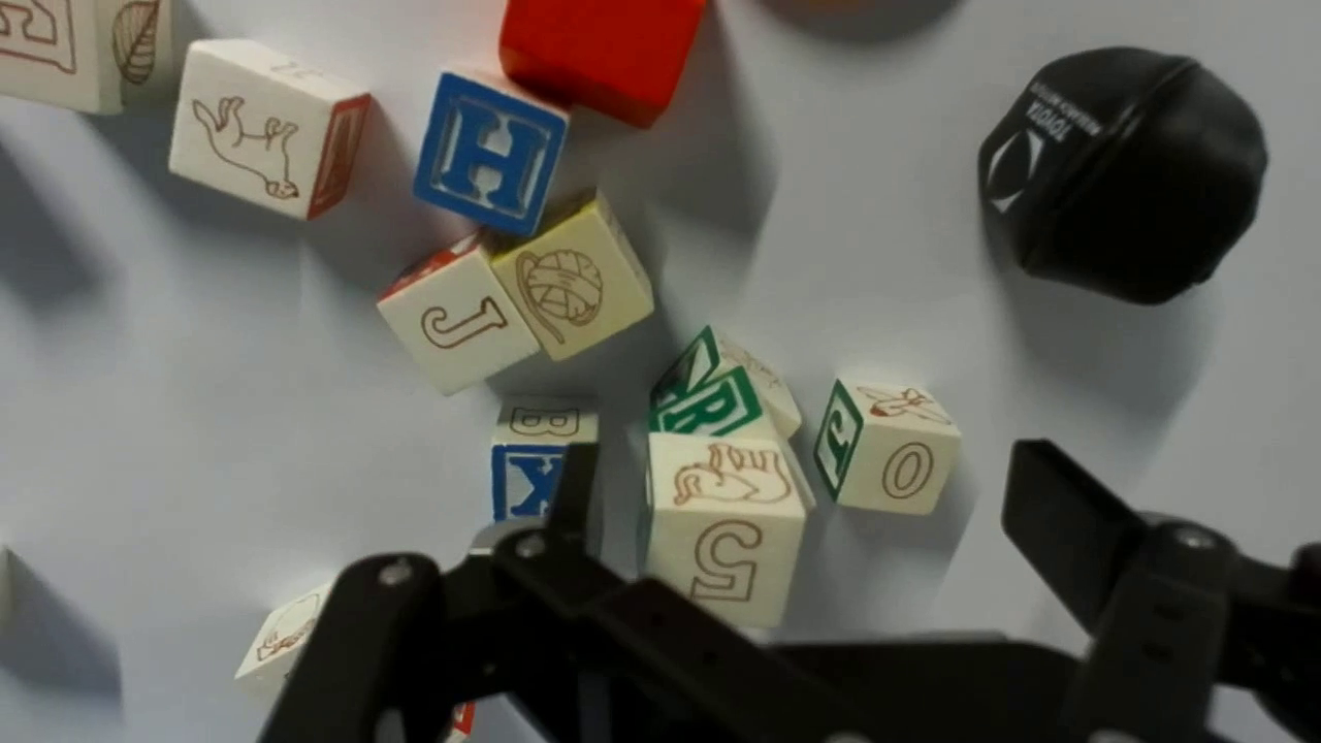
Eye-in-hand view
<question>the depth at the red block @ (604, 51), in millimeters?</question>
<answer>161 millimeters</answer>
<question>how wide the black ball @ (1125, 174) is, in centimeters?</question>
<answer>6 centimeters</answer>
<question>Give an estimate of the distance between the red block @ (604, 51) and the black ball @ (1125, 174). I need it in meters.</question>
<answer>0.12 meters</answer>
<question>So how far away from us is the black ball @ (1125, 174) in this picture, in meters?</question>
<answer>0.17 meters</answer>
